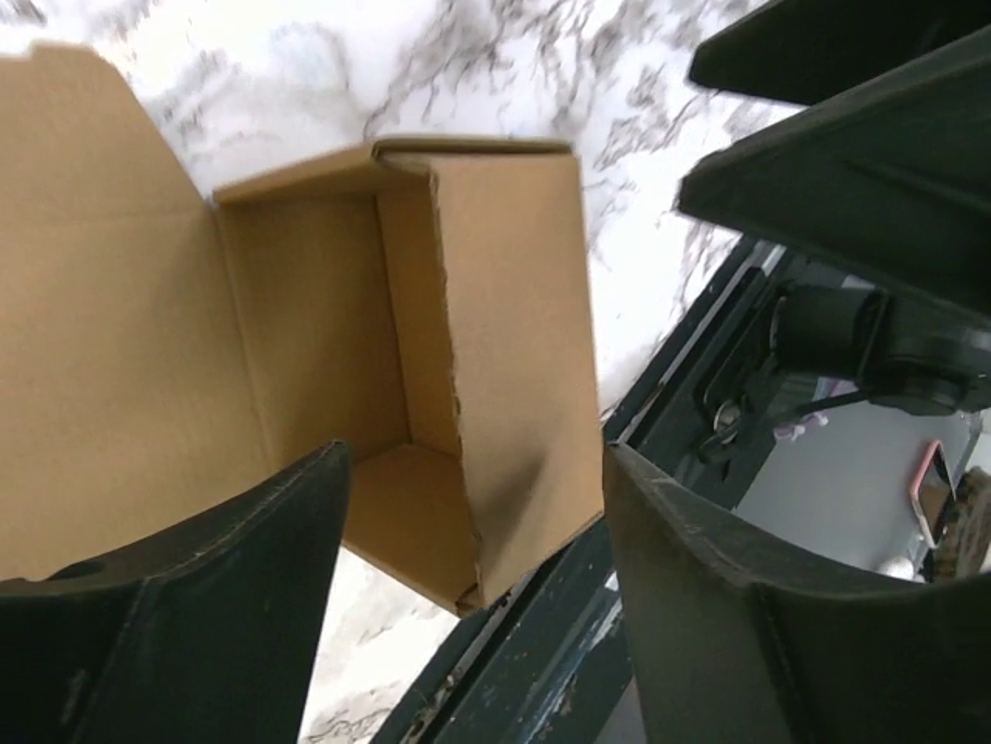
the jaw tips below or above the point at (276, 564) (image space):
above
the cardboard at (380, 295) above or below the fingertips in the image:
above
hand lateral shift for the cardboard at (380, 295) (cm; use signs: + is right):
-4.1
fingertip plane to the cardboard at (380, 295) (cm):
9.9
